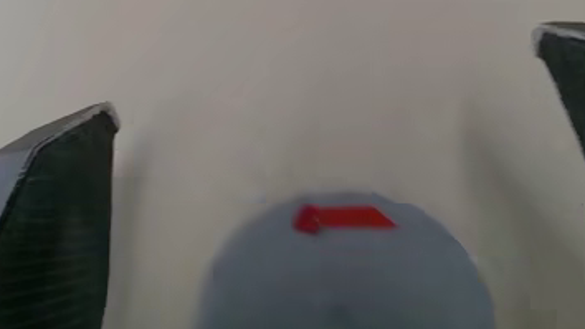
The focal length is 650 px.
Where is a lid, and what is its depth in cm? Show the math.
Location: (347, 313)
Opposite edges: (199, 313), (476, 268)
Apparent size = √((476 − 199)² + (313 − 268)²) = 281 px
Physical size ≈ 3.9 cm
Distance = focal length × physical size ÷ apparent size = 650 × 3.9 ÷ 281 = 9.0 cm
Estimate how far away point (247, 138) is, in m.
0.135
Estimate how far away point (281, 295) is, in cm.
9.0
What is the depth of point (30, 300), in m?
0.068
